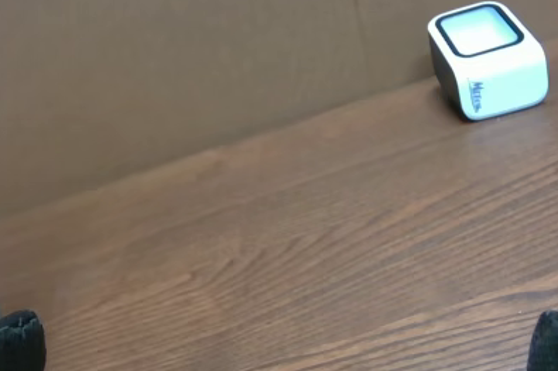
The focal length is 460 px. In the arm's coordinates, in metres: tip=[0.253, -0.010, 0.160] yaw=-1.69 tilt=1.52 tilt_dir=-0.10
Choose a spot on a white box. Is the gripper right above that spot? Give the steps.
White box: at (488, 61)
Going straight down, the gripper lands: below the picture
Offset right in the picture ≈ 0.186 m
Offset up in the picture ≈ 0.393 m
Picture right, in the arm's axes = (cos(yaw), sin(yaw)) = (cos(-1.69), sin(-1.69)) = (-0.119, -0.993)
Picture up, in the arm's axes = (-sin(yaw), cos(yaw)) = (0.993, -0.119)
Move = offset right × picture right + offset up × picture up = 0.186 × (-0.119, -0.993) + 0.393 × (0.993, -0.119) = (0.368, -0.231) m
Goal = tip + move = (0.253, -0.010) + (0.368, -0.231) = (0.621, -0.241) m
Distance to move = √(0.368² + (-0.231)²) = 0.434 m
Lined up (within 0.02 m)? 0.434 ≥ 0.02, so no
